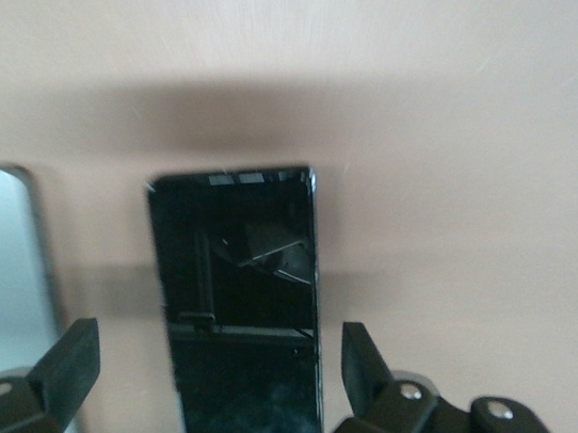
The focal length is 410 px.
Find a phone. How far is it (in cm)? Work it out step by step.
Pixel: (234, 233)
Edges: (165, 305), (317, 300)
Size in the image = √((317 - 165)² + (305 - 300)²) = 152 px
Actual size ≈ 6.4 cm
Distance = focal length × actual size / size in the image = 410 × 6.4 / 152 = 17.3 cm
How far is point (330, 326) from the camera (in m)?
0.191
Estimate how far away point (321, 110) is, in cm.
16.4
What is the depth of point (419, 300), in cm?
18.6
